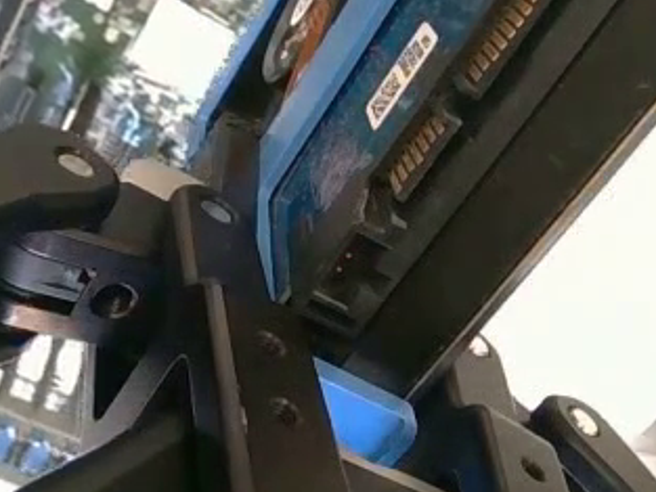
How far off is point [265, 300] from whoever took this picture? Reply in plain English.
Close to 0.098 metres.
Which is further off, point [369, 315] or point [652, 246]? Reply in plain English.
The farther one is point [652, 246].
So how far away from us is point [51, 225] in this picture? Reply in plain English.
Roughly 0.096 metres.
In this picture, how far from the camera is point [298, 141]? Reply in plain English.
0.127 metres from the camera.
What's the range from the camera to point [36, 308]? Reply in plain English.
It's 0.100 metres away.
